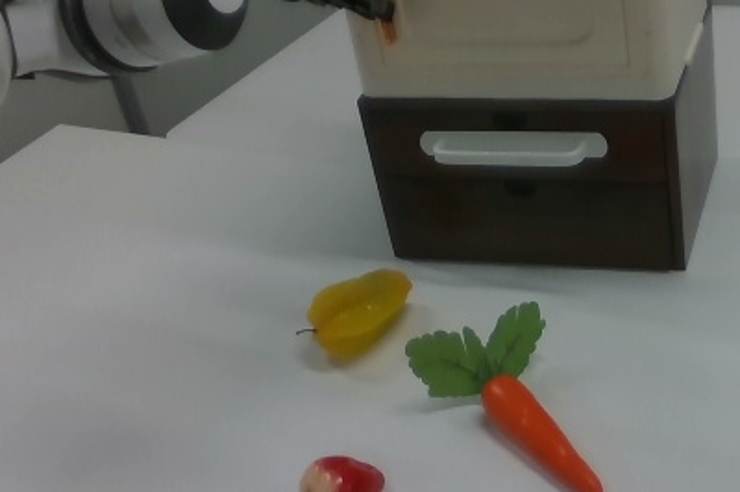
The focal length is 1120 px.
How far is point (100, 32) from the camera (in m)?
0.859
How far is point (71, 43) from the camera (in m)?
0.873
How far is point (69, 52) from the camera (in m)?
0.876
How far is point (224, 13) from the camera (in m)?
0.856
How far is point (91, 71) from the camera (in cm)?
89.9
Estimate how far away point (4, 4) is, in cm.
82.5
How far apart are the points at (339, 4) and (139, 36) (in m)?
0.290
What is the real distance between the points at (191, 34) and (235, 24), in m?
0.042
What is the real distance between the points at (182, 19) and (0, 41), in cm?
17.8
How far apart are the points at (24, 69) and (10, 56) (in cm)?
16.6
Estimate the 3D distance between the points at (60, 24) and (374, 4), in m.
0.303
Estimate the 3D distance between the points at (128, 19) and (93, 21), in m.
0.034
